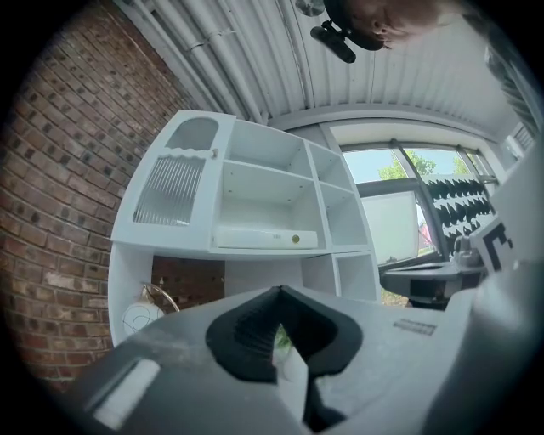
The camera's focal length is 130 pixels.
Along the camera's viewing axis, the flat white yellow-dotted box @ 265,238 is 14.3 in out.
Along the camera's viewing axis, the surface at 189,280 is 24.9 in out.
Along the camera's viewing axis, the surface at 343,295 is 24.2 in out.
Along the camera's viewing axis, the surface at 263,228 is 24.8 in out.
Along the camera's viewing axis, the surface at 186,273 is 24.5 in out.
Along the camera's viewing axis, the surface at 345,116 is 42.2 in out.
